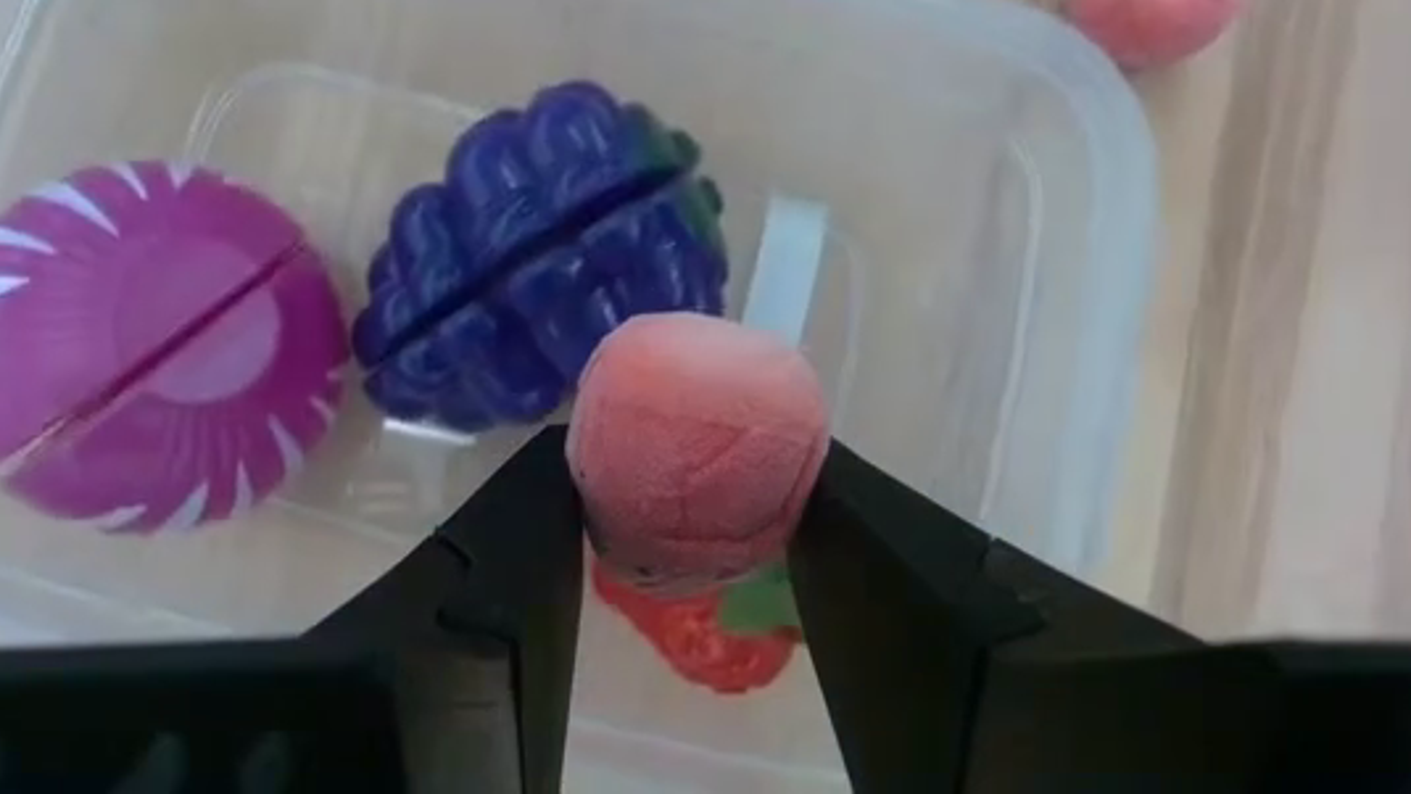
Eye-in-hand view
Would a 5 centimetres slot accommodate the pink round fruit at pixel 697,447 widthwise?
yes
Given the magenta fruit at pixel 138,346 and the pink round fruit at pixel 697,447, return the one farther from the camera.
magenta fruit
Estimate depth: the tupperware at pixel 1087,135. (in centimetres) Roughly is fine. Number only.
12
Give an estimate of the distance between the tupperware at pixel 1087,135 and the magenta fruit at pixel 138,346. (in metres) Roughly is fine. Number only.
0.13
